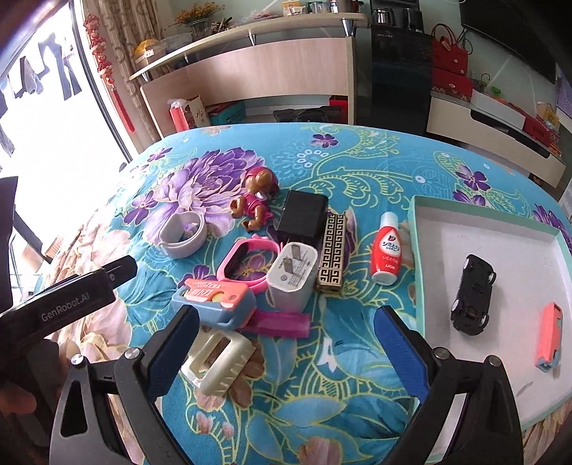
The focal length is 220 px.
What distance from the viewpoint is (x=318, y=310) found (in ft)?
0.564

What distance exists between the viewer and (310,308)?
0.572 feet

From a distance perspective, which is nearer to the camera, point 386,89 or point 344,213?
point 344,213

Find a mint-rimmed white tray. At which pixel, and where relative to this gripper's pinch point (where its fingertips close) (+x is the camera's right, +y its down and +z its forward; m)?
(415, 250), offset (0.111, -0.032, 0.036)

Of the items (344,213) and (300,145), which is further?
(300,145)

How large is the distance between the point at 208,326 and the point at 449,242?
239 millimetres

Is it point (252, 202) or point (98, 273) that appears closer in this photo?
point (98, 273)

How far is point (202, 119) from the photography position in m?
1.220

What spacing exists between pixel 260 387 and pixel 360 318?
94 mm

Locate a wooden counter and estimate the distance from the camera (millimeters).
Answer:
[257,68], 1074 millimeters

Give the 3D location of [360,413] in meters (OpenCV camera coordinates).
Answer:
(0.053, 0.117, 0.114)

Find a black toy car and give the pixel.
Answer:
[472,293]

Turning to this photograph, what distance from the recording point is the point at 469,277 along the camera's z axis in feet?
0.432

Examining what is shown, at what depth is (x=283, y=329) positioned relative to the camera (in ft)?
0.511

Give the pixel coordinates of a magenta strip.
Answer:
[282, 324]

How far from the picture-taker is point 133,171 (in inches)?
15.22

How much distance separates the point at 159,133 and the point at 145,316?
1.487m

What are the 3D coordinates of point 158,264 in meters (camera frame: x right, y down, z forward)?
(-0.144, 0.021, 0.220)

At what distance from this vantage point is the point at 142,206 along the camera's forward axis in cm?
29.6

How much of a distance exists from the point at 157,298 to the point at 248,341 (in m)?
0.118

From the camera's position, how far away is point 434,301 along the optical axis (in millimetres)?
152
